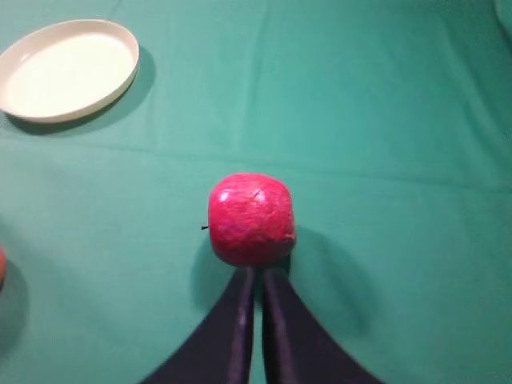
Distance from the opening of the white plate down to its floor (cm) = 1.6
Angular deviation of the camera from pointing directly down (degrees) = 33
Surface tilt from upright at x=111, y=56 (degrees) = 87
